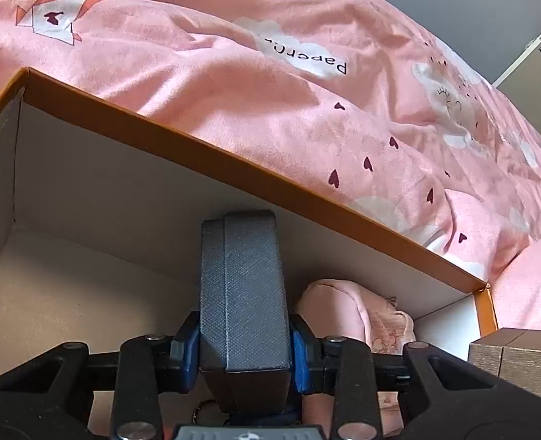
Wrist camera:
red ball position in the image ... not visible
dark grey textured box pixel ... x=243, y=290
